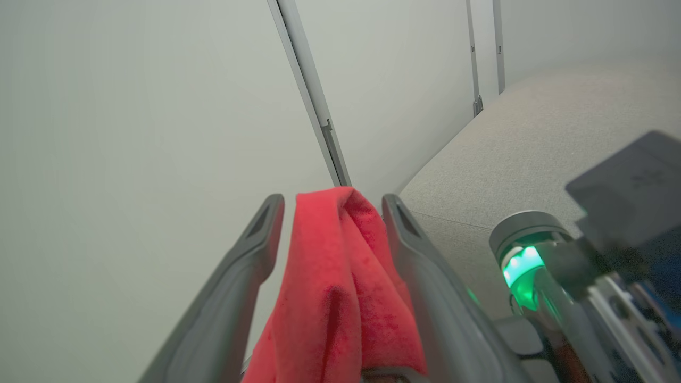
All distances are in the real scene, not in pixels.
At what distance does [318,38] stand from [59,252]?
0.706 m

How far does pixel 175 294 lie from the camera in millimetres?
521

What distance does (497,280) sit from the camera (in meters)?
0.422

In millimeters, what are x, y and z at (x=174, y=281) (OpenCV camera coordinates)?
(-337, 201, 519)

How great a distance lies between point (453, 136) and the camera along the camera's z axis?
4.351 ft

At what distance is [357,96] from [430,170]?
352 millimetres

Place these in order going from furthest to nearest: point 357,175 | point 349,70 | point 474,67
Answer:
point 474,67
point 357,175
point 349,70

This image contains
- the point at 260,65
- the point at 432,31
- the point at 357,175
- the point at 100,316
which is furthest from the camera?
the point at 432,31

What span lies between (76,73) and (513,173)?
2.496 ft

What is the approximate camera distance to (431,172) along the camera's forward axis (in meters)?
0.622

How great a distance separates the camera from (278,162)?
66.0 centimetres

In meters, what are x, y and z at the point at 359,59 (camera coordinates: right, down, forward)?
(0.060, -0.386, 0.812)

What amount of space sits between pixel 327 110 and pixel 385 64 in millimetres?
316

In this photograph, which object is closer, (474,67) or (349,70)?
(349,70)

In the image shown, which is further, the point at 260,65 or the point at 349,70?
the point at 349,70

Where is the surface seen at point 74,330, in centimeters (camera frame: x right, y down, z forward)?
(-45.3, 25.1, 41.0)

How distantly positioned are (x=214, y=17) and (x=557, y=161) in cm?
71.7

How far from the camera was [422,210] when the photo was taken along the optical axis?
53.0cm

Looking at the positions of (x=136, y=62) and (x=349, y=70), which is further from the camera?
(x=349, y=70)

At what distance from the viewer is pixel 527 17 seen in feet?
3.789

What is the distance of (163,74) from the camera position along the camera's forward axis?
46.5 centimetres

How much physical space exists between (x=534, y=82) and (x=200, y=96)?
1.045 metres

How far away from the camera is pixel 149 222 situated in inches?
18.79
